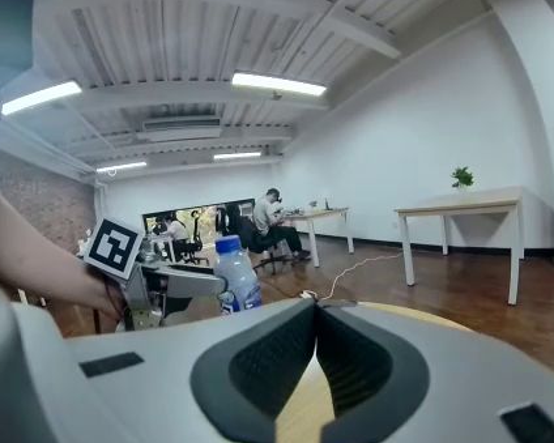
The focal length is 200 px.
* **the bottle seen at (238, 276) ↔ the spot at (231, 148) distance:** 5.3 m.
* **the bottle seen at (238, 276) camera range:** 0.3 m.
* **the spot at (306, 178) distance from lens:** 4.6 m.
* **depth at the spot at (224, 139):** 4.3 m.
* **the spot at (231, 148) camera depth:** 5.1 m.
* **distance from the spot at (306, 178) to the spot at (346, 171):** 1.4 m.
